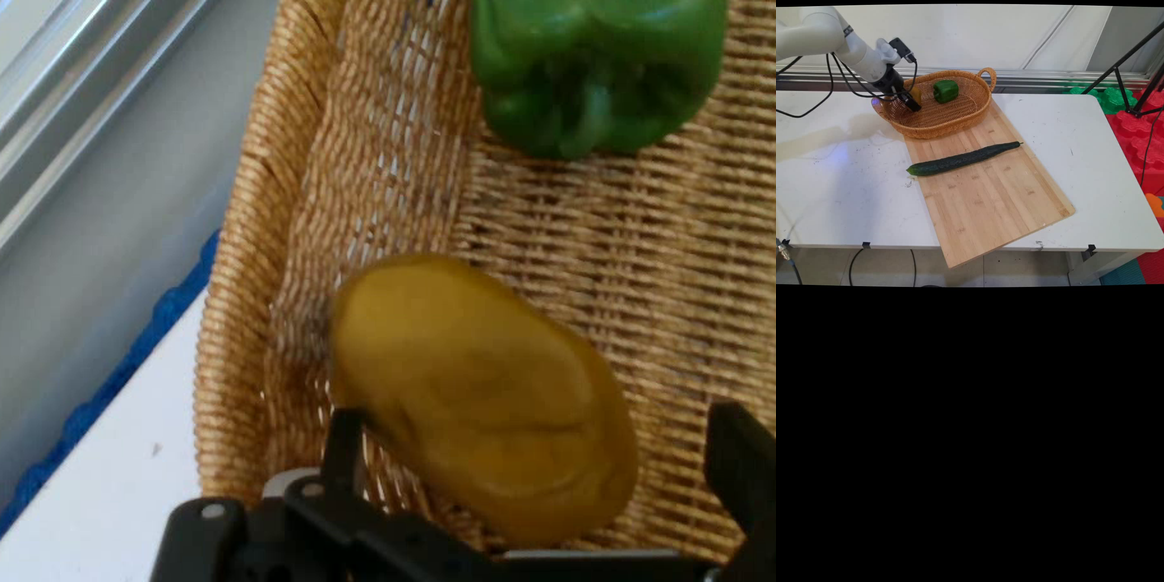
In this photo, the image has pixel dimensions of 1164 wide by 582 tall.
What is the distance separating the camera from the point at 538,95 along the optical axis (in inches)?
8.37

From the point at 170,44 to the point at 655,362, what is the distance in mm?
282

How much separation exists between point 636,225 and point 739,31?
2.71 inches

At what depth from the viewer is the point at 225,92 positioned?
1.640 ft

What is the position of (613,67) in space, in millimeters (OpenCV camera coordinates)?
(57, -57, 198)

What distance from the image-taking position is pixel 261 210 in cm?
19.2

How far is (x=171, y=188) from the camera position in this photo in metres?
0.53

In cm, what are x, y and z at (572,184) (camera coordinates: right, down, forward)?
(5.7, -3.3, 24.0)

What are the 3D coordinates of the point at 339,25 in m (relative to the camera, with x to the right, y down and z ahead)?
(-0.014, -0.074, 0.217)

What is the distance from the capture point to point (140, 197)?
0.51 meters

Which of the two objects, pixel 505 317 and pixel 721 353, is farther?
pixel 721 353

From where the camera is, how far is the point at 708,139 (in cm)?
23.5

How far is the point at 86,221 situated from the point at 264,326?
327mm

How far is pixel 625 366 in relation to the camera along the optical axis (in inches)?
8.91

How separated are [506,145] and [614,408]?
97mm

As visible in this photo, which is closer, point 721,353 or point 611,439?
point 611,439

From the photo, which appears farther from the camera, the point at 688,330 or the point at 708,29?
the point at 688,330

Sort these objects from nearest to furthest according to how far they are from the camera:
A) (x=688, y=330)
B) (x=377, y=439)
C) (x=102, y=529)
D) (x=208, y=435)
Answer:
(x=208, y=435) < (x=377, y=439) < (x=688, y=330) < (x=102, y=529)

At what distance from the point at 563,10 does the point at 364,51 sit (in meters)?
0.06

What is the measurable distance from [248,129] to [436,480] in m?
0.10

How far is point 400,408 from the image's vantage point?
18.8 cm

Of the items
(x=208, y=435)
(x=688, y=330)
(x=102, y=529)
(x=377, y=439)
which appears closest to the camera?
(x=208, y=435)

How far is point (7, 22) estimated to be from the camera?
0.34 meters
